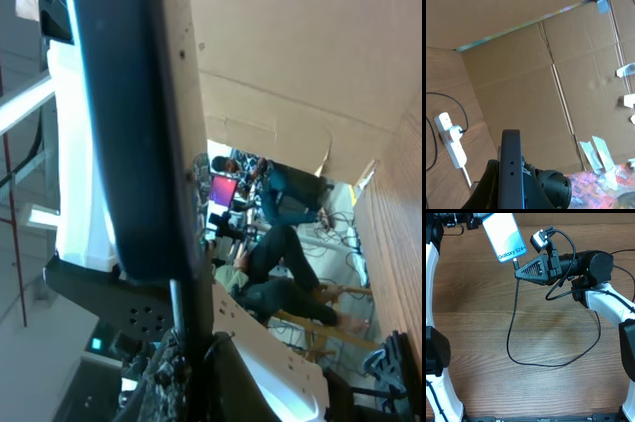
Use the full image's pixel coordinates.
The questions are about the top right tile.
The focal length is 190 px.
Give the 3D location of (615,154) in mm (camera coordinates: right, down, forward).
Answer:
(430, 253, 1002)

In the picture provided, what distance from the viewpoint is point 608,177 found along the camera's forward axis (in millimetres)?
1035

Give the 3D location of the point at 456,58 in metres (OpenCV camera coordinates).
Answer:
(-0.368, -0.227, 0.905)

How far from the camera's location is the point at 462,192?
0.660 metres

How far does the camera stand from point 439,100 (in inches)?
26.75

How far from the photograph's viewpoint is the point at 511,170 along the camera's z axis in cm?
6.5

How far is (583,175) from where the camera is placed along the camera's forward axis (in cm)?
104.4

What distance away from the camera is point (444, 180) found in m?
0.585

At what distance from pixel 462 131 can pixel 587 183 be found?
29.81 inches

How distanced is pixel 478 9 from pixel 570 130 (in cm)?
71.0

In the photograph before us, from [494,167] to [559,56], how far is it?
89.7 cm

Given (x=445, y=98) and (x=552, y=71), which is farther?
(x=552, y=71)

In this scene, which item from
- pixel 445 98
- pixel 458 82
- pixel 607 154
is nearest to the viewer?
pixel 445 98

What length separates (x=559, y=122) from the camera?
3.243 feet

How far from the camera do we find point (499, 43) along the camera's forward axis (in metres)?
0.936

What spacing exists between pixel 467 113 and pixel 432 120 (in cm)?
25.6

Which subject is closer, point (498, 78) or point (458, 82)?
point (458, 82)
